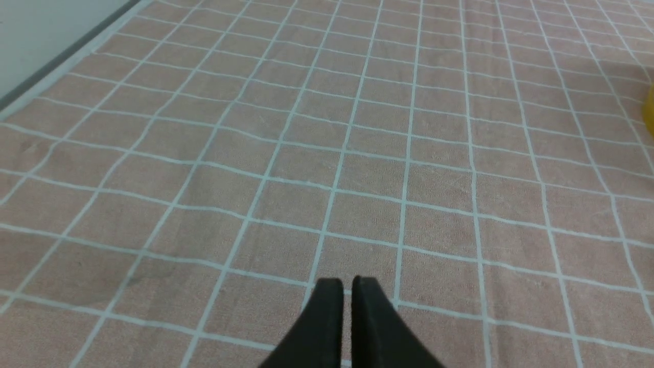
Query: What is the distance between the camera and the spot at pixel (70, 73), in inches?
Result: 15.3in
Query: Which has the lower depth value, the spot at pixel (524, 193) or the spot at pixel (576, 278)?
Result: the spot at pixel (576, 278)
Query: Is the spot at pixel (265, 185) out past 30in from the camera?
Result: no
Query: How far off is the spot at pixel (447, 232) from whoever took this picture, in inches?
Result: 11.6in
Query: Range to the spot at pixel (595, 20), in inches?
Result: 22.9in
